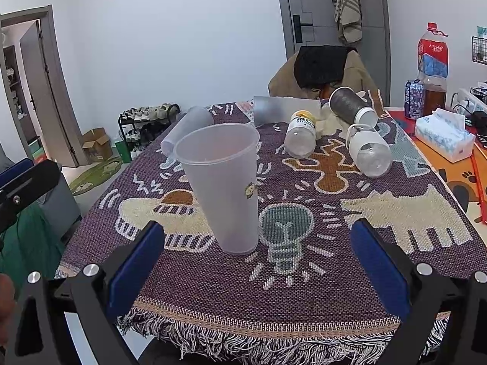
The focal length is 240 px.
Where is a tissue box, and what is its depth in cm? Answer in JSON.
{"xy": [444, 137], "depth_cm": 39.0}
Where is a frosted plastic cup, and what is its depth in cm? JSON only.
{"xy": [227, 209], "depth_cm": 24.1}
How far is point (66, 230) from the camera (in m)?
1.23
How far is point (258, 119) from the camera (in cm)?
64.4
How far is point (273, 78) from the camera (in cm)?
128.6
